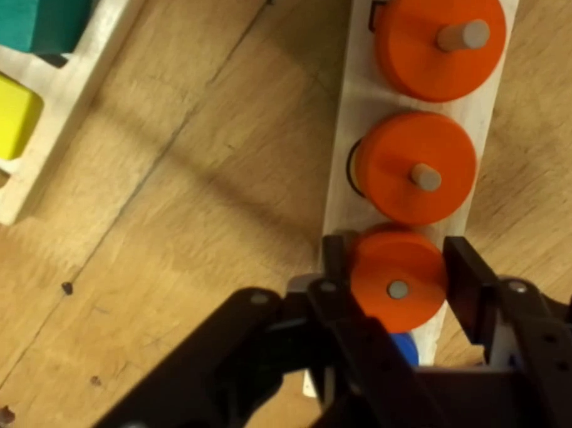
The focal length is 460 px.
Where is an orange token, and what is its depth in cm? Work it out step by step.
Position in the image: (440, 29)
Endpoints: (375, 39), (505, 39)
Apparent size = 505 - 375 = 130 px
Physical size ≈ 3.8 cm
Distance from the camera = focal length * physical size / apparent size = 460 * 3.8 / 130 = 13.4 cm
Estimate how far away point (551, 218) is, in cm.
18.7
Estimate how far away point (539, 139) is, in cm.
17.6
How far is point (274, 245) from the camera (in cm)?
18.9
